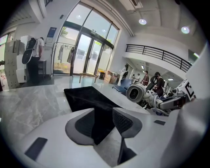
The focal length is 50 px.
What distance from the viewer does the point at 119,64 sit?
4.089 meters

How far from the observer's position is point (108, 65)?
12.046 ft

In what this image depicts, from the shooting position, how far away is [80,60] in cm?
236.4

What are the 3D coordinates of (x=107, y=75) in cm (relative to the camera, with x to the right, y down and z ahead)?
(24.0, -58.3, 336.2)

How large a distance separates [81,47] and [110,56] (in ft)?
7.020

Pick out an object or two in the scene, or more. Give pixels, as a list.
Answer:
- dryer (135, 93)

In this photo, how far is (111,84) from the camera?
3.166 meters

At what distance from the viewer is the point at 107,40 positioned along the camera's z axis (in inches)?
103.84

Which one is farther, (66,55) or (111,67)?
(111,67)

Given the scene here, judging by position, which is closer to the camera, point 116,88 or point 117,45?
point 116,88

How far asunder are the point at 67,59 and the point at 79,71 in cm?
94.7

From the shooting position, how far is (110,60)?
3.468 metres

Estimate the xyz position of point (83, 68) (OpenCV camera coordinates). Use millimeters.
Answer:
(-1175, -897, 2702)

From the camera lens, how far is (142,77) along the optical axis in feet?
15.814

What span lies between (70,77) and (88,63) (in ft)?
4.322

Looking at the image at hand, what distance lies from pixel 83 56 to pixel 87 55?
0.216 meters

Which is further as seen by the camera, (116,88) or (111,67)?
(111,67)

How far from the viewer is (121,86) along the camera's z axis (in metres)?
1.768
